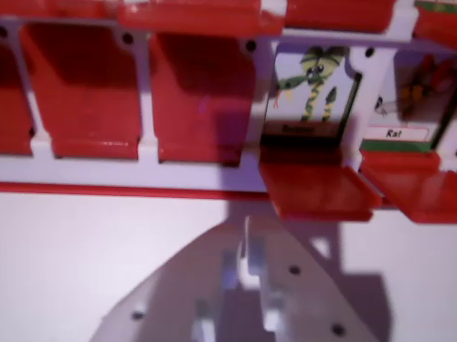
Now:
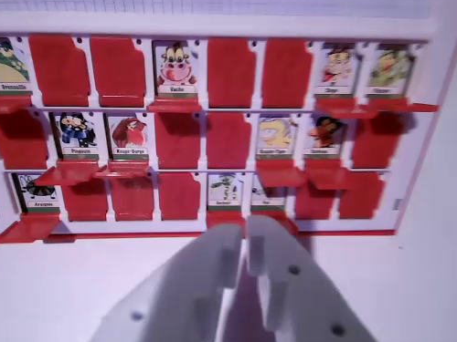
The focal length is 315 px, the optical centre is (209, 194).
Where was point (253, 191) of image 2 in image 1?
[377, 102]
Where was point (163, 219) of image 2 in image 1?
[162, 160]
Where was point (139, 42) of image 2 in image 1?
out of view
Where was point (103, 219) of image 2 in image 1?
[26, 152]
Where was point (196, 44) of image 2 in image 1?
out of view
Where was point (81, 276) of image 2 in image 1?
out of view
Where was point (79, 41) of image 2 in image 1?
out of view
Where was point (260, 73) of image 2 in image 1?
out of view
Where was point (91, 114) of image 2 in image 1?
out of view
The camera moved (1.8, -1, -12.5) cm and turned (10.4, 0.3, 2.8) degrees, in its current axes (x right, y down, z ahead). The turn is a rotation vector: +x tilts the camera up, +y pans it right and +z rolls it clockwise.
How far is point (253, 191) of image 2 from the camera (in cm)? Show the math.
In image 1: (377, 102)
Lens distortion: small
Without the rotation = (377, 102) rotated by (-10.4, -0.3, -2.8) degrees = (366, 154)
Shift in x = 366 − 253 = 113 px
Pixels from centre = 366 − 209 = 157 px
Depth = (focal length × move right − pixels from centre × move ahead) ÷ shift = (315 × 1.8 − 157 × (-12.5)) ÷ 113 = (567 − (-1962.5)) ÷ 113 = 2529.5 ÷ 113 = 22.4 cm
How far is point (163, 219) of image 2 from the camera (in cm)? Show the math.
In image 1: (162, 160)
Lens distortion: small
Without the rotation = (162, 160) rotated by (-10.4, -0.3, -2.8) degrees = (160, 220)
Shift in x = 160 − 163 = -3 px, too small to triangulate
Depth by eye ≈ 22.8 cm
